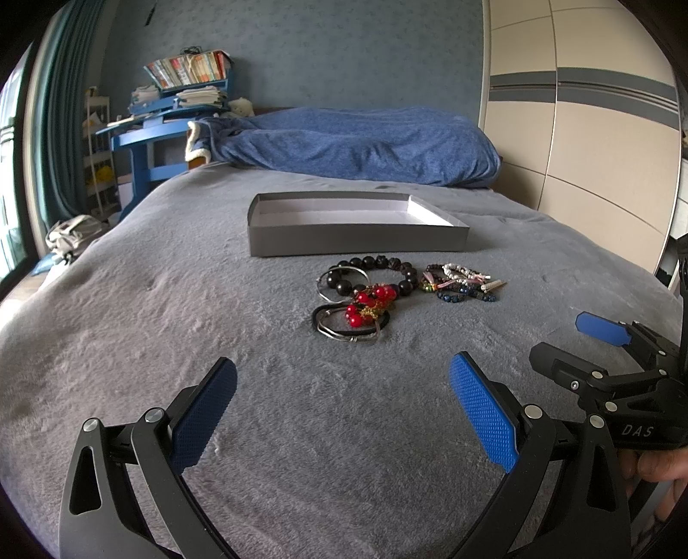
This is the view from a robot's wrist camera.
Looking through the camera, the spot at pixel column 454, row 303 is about 23.1 centimetres away.
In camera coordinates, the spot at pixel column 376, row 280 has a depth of 26.2 centimetres.
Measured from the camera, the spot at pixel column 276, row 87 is 140.1 centimetres away.
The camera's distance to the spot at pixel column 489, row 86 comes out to 145.9 centimetres.
